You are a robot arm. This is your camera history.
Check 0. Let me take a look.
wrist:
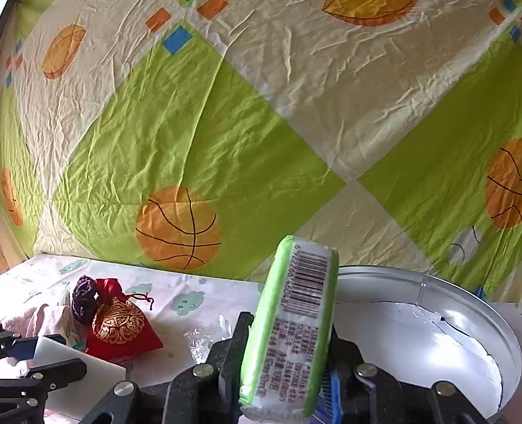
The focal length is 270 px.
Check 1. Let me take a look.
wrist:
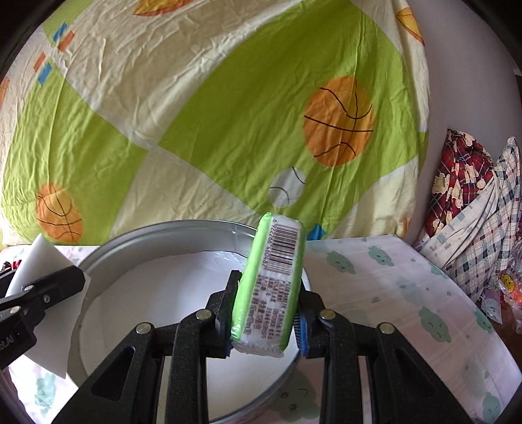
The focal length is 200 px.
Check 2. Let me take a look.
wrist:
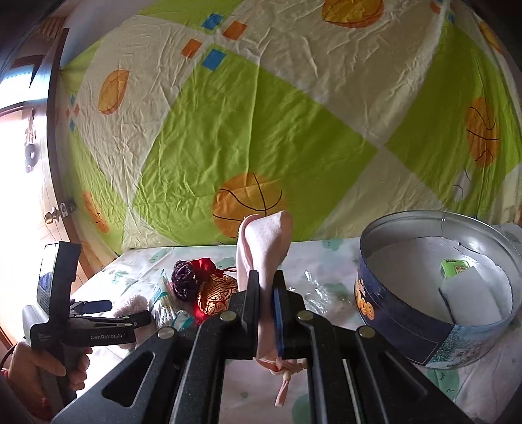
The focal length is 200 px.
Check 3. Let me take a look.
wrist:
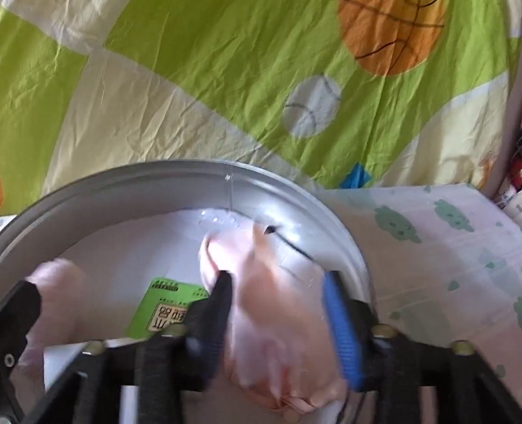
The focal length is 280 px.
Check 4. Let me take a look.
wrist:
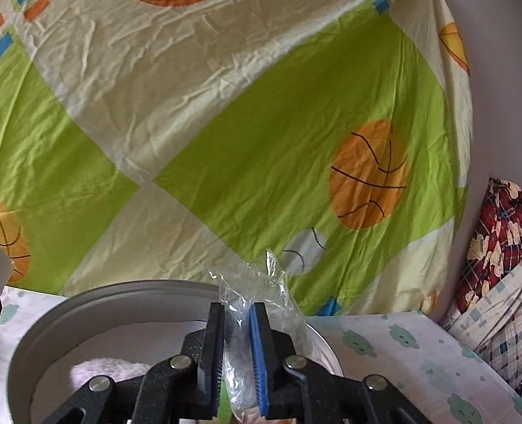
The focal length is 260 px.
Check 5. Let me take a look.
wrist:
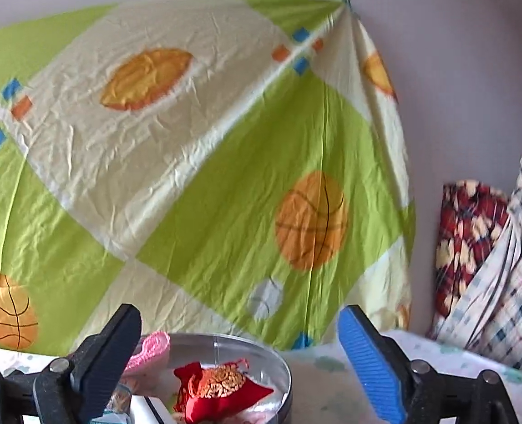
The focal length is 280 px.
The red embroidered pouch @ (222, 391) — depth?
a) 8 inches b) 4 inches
a) 8 inches
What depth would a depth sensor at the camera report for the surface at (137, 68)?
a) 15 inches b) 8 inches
a) 15 inches
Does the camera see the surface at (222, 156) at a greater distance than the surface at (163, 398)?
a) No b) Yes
b) Yes
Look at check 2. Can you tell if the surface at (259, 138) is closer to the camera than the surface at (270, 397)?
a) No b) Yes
a) No
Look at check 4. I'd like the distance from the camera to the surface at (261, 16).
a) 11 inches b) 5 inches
a) 11 inches
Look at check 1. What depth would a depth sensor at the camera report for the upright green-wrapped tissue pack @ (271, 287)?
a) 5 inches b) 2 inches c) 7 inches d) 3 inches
d) 3 inches
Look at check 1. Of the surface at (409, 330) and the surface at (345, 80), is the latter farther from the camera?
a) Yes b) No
a) Yes
